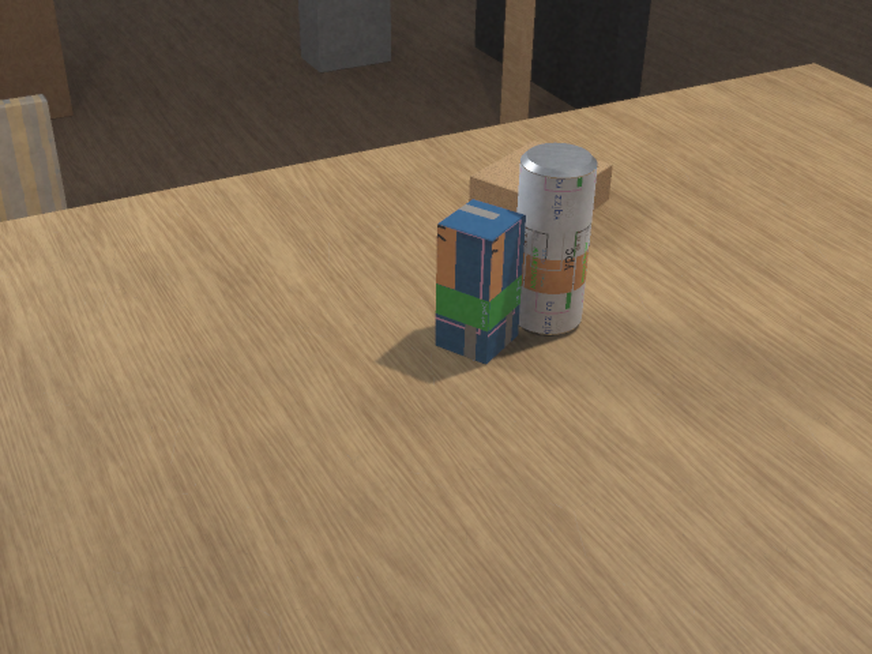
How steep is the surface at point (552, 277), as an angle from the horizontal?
Approximately 90°.
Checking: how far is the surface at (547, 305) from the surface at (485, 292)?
Approximately 6.5 cm.
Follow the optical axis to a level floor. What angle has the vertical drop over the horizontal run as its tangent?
Approximately 33°.
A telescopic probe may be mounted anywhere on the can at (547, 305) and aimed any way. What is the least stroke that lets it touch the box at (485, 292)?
Approximately 0.6 cm.
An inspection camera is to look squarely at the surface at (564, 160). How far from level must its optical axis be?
Approximately 90°.
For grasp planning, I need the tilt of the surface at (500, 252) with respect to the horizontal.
Approximately 90°.
